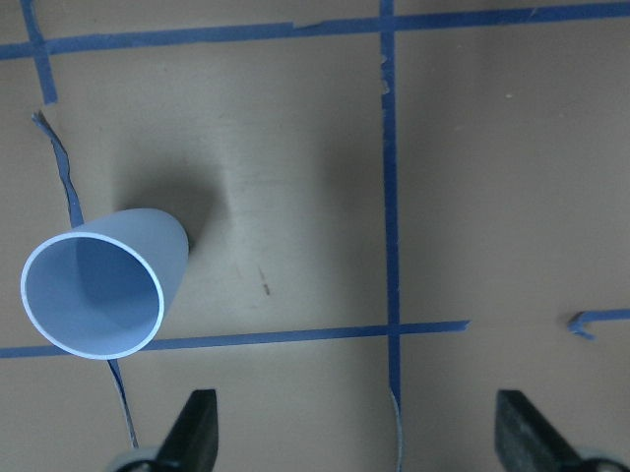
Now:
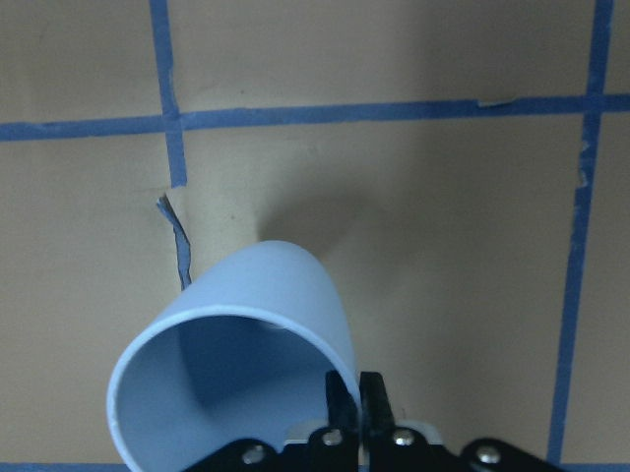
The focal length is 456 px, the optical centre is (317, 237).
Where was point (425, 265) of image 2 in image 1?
[266, 165]
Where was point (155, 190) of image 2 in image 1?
[30, 107]
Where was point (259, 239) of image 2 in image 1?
[127, 148]
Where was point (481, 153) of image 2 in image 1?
[300, 68]
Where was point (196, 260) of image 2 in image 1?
[74, 167]
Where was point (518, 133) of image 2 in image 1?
[328, 50]
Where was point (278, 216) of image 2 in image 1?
[138, 127]
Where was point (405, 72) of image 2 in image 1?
out of view
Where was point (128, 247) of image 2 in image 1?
[15, 158]
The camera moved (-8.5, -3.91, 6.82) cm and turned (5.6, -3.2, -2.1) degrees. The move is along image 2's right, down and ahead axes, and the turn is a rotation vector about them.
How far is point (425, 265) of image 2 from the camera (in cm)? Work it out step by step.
Same point in image 1: (266, 165)
Lens distortion: small
Corrected for the turn = (266, 165) rotated by (-5.6, 3.2, 2.1) degrees = (294, 209)
Disparity in x = 294 - 425 = -131 px
Pixels from centre = 294 - 317 = -23 px
Depth = (focal length · move right - pixels from centre · move ahead) / disparity = (456 · (-8.5) - (-23) · 6.82) / (-131) = (-3876 - (-156.86)) / (-131) = -3719.14 / (-131) = 28.4 cm
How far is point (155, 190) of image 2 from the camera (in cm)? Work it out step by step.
Same point in image 1: (30, 107)
Lens distortion: small
Corrected for the turn = (30, 107) rotated by (-5.6, 3.2, 2.1) degrees = (74, 148)
Disparity in x = 74 - 155 = -81 px
Pixels from centre = 74 - 317 = -243 px
Depth = (focal length · move right - pixels from centre · move ahead) / disparity = (456 · (-8.5) - (-243) · 6.82) / (-81) = (-3876 - (-1657.26)) / (-81) = -2218.74 / (-81) = 27.4 cm
